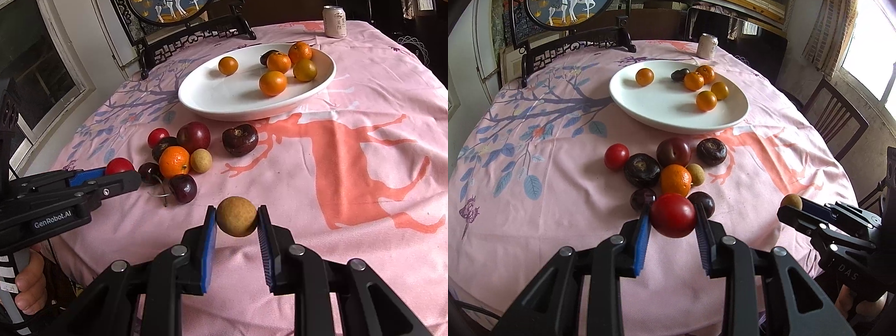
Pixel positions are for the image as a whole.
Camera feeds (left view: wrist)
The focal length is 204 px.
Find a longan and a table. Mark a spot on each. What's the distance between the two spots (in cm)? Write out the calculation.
Longan: pixel (236, 216), depth: about 10.8 cm
Table: pixel (390, 226), depth: about 11.3 cm
Offset across the image: about 11.4 cm
Depth offset = 11.3 - 10.8 = 0.5 cm
Distance = sqrt(offset across the image^2 + depth offset^2) = sqrt(11.4^2 + 0.5^2) = 11.4 cm
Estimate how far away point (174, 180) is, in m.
0.20
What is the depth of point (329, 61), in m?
0.27
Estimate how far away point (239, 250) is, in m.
0.13
